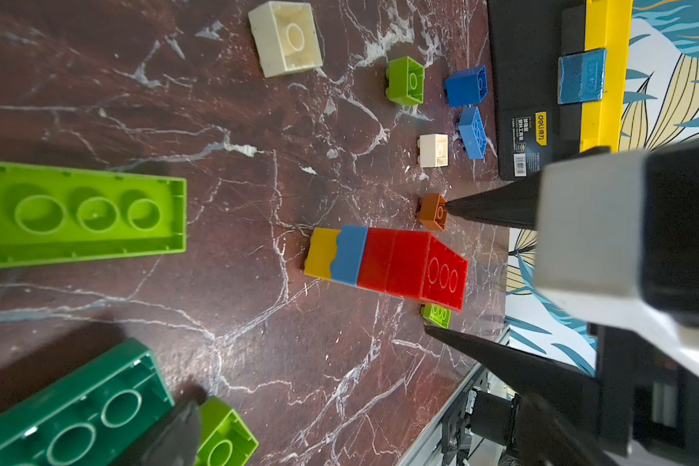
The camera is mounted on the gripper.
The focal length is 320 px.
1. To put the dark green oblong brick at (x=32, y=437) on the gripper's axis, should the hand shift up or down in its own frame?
Down.
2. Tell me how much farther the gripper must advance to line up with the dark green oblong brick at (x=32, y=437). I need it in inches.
0.2 inches.
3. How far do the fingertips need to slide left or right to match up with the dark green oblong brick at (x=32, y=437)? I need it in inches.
Left by 4.4 inches.
